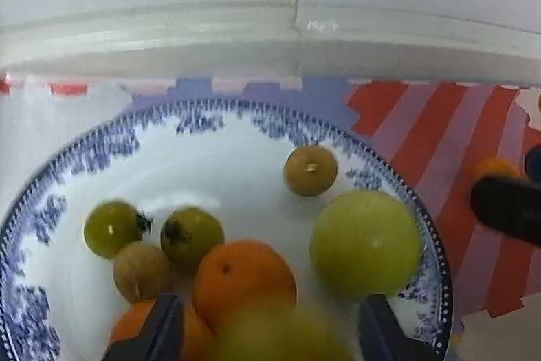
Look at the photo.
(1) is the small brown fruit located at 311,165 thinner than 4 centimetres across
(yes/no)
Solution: yes
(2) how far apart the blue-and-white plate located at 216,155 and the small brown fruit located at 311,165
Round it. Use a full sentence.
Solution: The small brown fruit located at 311,165 lies at a distance from the blue-and-white plate located at 216,155 of about 6 centimetres.
